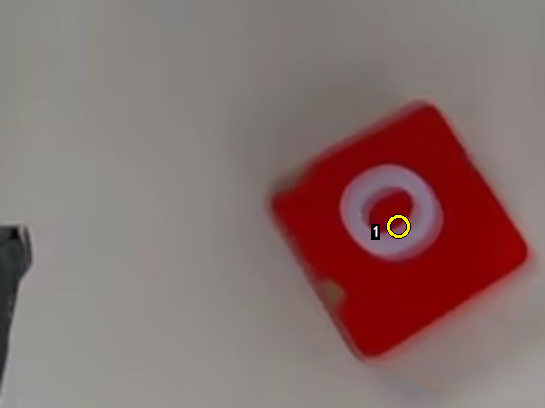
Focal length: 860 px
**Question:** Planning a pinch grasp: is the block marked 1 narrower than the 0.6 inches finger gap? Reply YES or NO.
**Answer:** NO

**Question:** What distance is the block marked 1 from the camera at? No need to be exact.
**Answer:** around 5 inches

